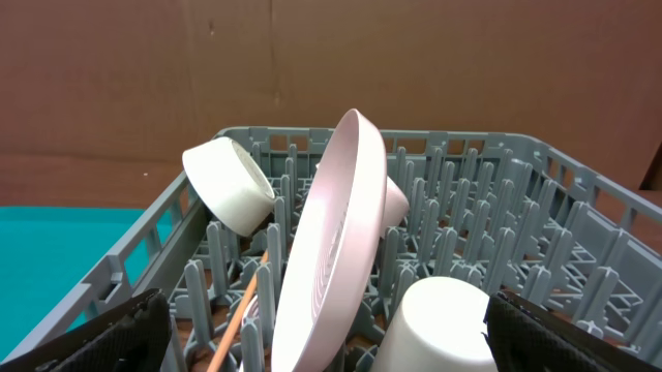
**How far do I shift left or right to line up with the pale pink bowl at (325, 305)? Answer in centimetres. Leave out the unit. Count left as positive.**
+0.1

**Looking at the image, does the wooden stick sit to the right of the end effector?**
No

**If the hand keeps moving straight where it points, how far until the fingertips are level with the pale pink bowl at (325, 305)? Answer in centimetres. Leave out the unit.**
3.4

**Where is the wooden stick vertically relative to where my hand is pointing, in the wrist camera image? Answer in centimetres. Leave out the unit. Use signs: + is down.**
+13.4

**Camera-to-wooden stick range? Answer in centimetres. Leave out the unit.**
24.4

